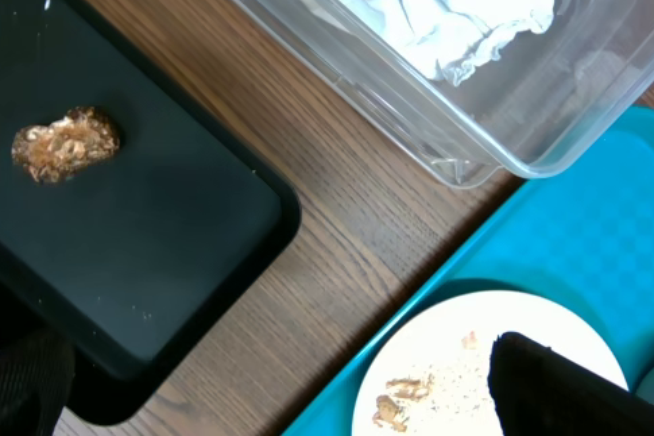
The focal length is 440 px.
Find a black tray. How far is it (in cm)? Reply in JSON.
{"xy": [115, 255], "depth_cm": 29.7}
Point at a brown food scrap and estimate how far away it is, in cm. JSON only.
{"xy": [58, 147], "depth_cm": 27.2}
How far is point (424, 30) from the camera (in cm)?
28.3
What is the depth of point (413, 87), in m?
0.203
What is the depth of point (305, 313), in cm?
30.4
